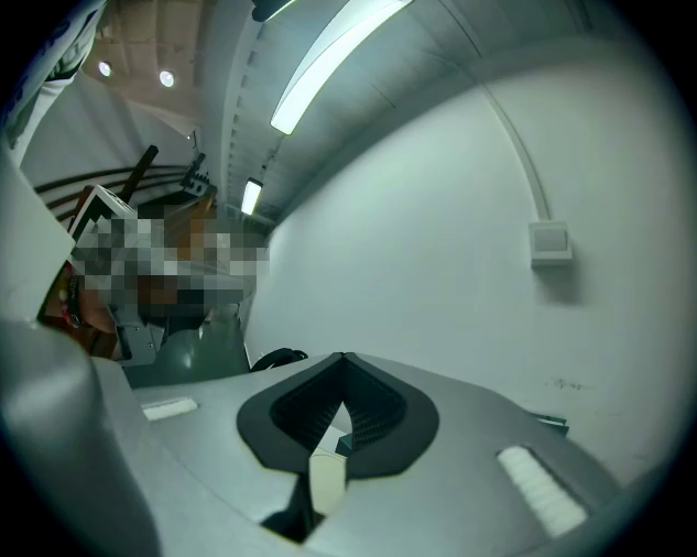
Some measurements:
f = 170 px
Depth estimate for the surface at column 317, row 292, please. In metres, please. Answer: Somewhere near 0.910 m.
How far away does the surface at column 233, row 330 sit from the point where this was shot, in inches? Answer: Depth: 103.5 in.
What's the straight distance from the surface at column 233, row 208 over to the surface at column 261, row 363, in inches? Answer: The distance is about 130.0 in.
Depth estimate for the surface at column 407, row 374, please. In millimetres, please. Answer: Depth: 76 mm.
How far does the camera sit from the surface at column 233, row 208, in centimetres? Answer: The depth is 278.2 cm.
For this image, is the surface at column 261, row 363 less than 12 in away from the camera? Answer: no
